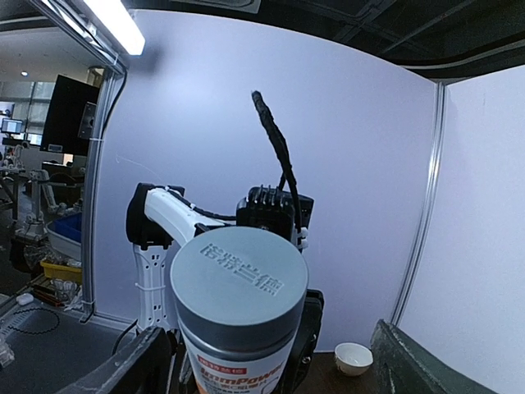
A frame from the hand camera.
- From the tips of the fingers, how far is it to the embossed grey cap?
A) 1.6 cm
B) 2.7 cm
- B
